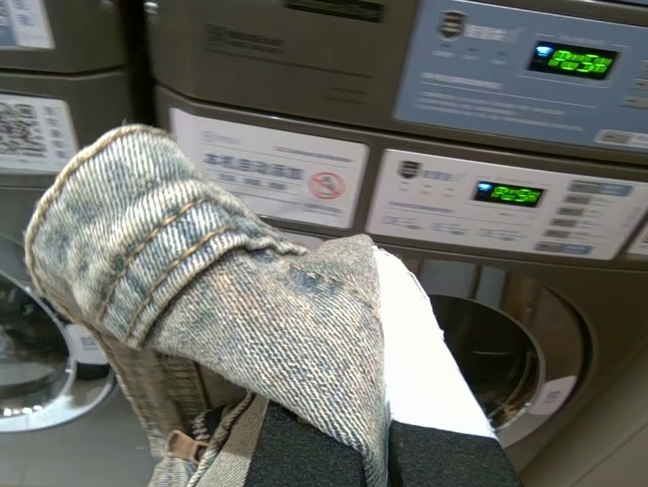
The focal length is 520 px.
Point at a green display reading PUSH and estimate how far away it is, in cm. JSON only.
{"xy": [562, 60], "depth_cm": 41.9}
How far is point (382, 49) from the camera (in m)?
0.42
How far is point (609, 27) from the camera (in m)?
0.40
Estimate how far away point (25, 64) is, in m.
0.47
